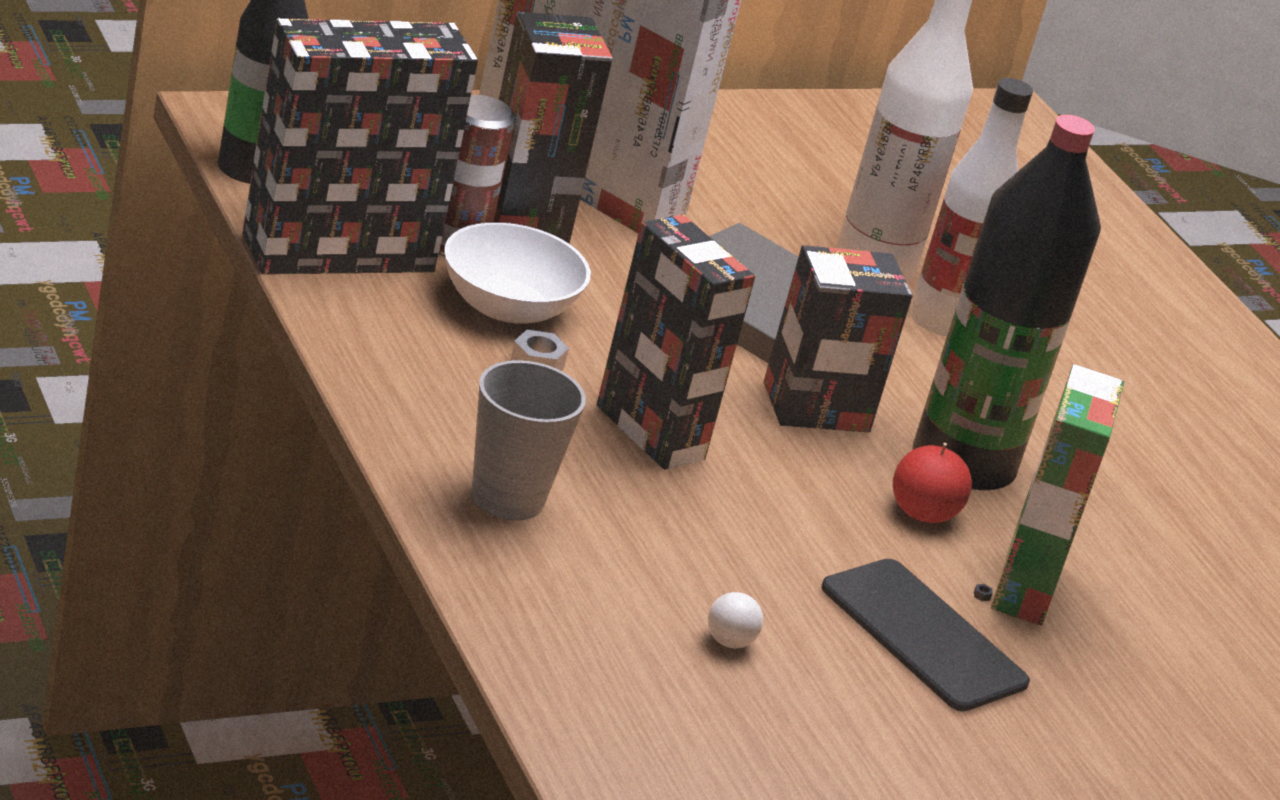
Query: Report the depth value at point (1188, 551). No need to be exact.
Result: ~2.3 metres
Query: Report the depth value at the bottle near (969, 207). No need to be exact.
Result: ~2.5 metres
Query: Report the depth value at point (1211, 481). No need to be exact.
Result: ~2.4 metres
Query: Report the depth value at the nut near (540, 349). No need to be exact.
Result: ~2.4 metres
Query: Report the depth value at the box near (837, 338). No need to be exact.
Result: ~2.3 metres
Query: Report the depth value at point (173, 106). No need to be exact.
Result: ~2.6 metres
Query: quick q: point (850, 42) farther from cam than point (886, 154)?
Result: yep
